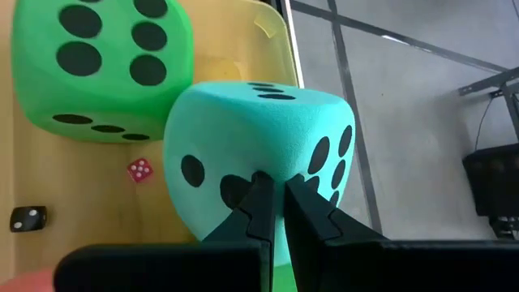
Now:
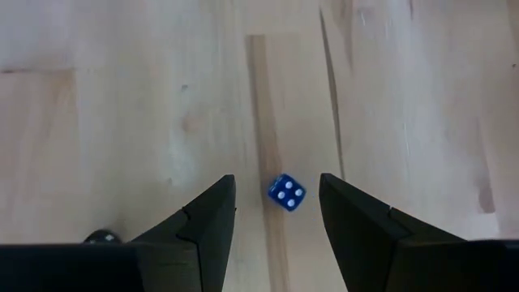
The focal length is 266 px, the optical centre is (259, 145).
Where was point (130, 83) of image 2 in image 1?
out of view
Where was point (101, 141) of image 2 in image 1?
out of view
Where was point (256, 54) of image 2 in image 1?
out of view
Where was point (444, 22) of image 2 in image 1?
out of view
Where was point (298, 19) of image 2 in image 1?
out of view
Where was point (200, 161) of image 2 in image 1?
out of view
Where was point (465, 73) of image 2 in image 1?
out of view
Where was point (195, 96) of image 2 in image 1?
out of view
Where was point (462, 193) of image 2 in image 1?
out of view
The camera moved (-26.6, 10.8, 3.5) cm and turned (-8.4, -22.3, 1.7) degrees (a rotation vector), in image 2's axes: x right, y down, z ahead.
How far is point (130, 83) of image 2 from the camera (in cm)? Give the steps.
Same point in image 1: out of view, so can't triangulate
Estimated depth ≈ 13.6 cm
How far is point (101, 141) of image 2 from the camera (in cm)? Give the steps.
Same point in image 1: out of view, so can't triangulate
Estimated depth ≈ 13.2 cm
